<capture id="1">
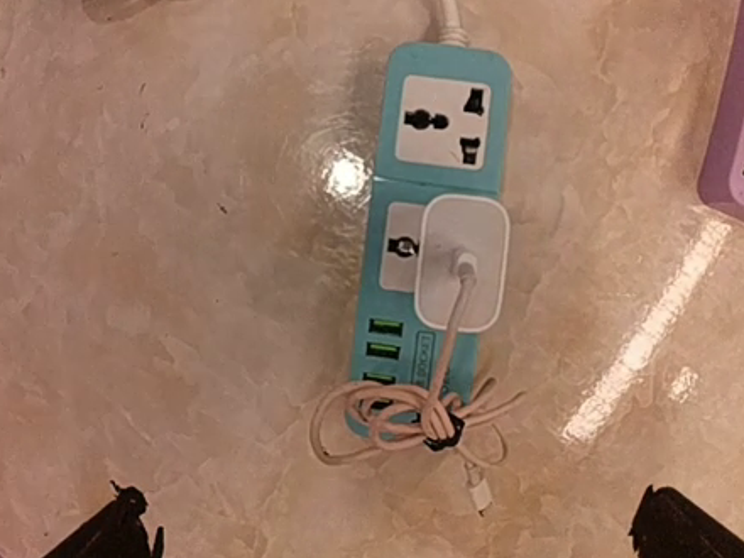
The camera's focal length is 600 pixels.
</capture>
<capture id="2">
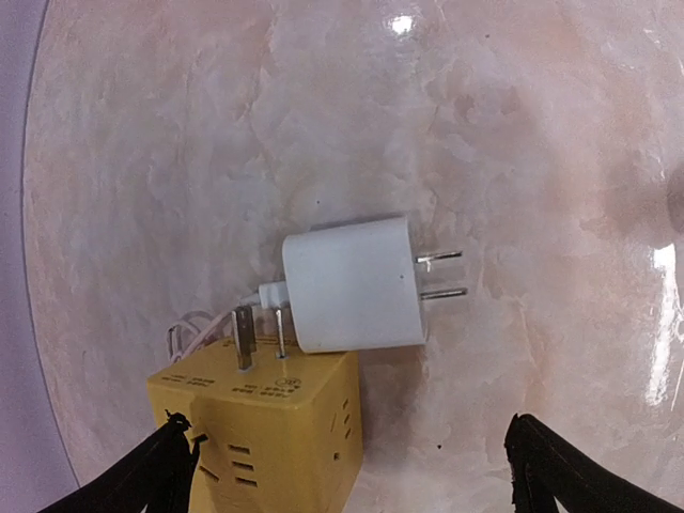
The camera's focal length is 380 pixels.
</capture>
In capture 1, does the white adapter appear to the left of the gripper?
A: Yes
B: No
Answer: B
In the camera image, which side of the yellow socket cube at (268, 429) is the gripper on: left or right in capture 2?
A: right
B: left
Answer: A
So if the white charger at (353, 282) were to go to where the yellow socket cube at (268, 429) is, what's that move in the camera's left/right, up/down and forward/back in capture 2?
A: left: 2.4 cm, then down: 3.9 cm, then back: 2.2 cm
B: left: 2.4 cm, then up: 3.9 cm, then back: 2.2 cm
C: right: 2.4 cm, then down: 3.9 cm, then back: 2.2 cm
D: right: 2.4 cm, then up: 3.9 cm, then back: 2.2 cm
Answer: A
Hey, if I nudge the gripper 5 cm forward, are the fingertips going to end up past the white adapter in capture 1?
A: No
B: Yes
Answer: A
